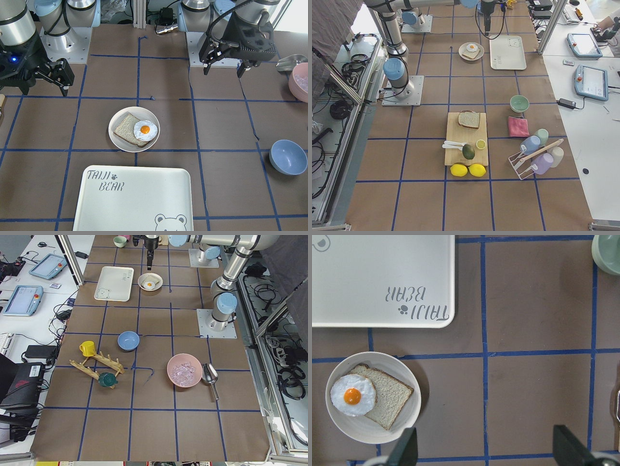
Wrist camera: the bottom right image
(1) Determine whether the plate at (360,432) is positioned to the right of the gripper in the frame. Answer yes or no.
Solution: No.
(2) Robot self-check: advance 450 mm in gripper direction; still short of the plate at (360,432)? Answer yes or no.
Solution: No.
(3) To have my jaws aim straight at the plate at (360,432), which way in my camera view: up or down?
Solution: Down.
